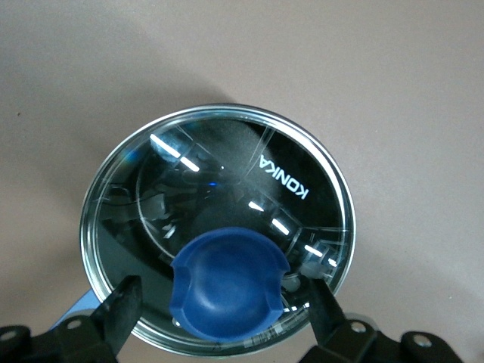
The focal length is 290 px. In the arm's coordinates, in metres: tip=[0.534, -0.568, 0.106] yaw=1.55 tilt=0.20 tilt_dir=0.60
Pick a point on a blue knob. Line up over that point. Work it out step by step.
Blue knob: pixel (227, 283)
Where the gripper would land: (226, 295)
Gap right in the picture ≈ 0.000 m
Gap up in the picture ≈ 0.019 m
Picture right, in the arm's axes = (cos(yaw), sin(yaw)) = (cos(1.55), sin(1.55)) = (0.021, 1.000)
Picture up, in the arm's axes = (-sin(yaw), cos(yaw)) = (-1.000, 0.021)
Move = gap right × picture right + gap up × picture up = 0.000 × (0.021, 1.000) + 0.019 × (-1.000, 0.021) = (-0.019, 0.000) m
New position = tip + move = (0.534, -0.568) + (-0.019, 0.000) = (0.515, -0.568) m
Distance to move = √((-0.019)² + 0.000²) = 0.019 m
Already lined up (within 0.02 m)? 0.019 < 0.02, so yes
